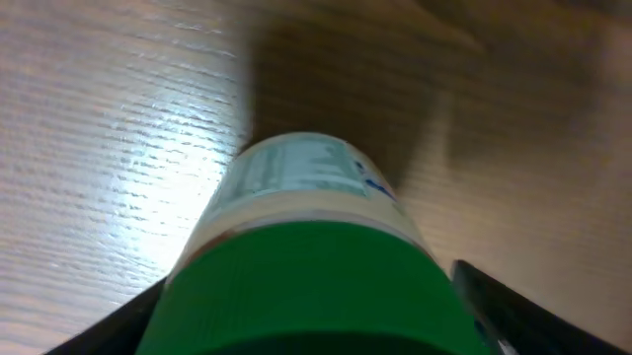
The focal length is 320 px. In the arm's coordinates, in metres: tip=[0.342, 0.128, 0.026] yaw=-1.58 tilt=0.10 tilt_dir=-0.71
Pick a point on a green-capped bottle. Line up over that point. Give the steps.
Green-capped bottle: at (316, 267)
Going straight down, the gripper lands at: (307, 230)
Error right in the image ≈ -0.001 m
Error up in the image ≈ 0.033 m (measured in the arm's xy plane; from this camera angle, the point appears below the landing spot)
Image right, in the arm's axes = (cos(yaw), sin(yaw)) = (cos(-1.58), sin(-1.58)) = (-0.009, -1.000)
Image up, in the arm's axes = (-sin(yaw), cos(yaw)) = (1.000, -0.009)
Move = error right · image right + error up · image up = -0.001 · (-0.009, -1.000) + 0.033 · (1.000, -0.009) = (0.033, 0.001) m
New position = tip + move = (0.342, 0.128) + (0.033, 0.001) = (0.375, 0.129) m
Distance to move = √(0.033² + 0.001²) = 0.033 m
Lined up before moving (within 0.02 m)? 0.033 ≥ 0.02, so no
